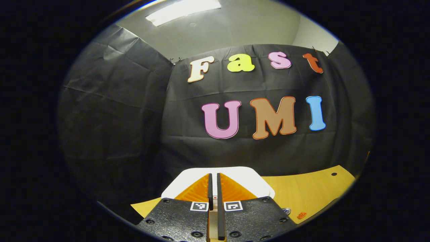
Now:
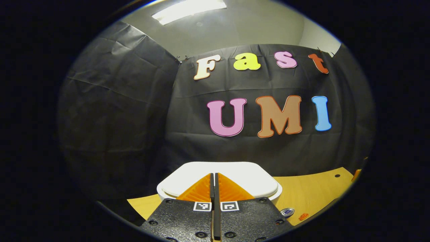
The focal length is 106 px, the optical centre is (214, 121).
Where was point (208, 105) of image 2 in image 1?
[203, 107]
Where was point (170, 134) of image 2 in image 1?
[166, 138]
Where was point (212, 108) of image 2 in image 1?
[207, 110]
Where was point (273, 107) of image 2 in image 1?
[268, 109]
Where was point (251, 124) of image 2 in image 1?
[246, 126]
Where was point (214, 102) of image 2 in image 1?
[209, 105]
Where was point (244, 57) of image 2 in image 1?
[237, 58]
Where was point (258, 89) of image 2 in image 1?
[252, 91]
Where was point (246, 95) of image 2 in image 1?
[240, 97]
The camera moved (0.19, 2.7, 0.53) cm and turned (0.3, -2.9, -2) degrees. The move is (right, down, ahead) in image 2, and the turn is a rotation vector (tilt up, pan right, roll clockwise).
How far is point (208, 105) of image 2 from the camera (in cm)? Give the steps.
In image 1: (203, 107)
Lens distortion: small
Without the rotation = (203, 107) rotated by (-0.3, 2.9, 2) degrees = (209, 107)
Shift in y = 107 − 105 = 2 px, too small to triangulate
Depth ≈ 80.4 cm
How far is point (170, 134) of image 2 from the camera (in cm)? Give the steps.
In image 1: (166, 138)
Lens distortion: too large to triangulate
Depth ≈ 85.0 cm
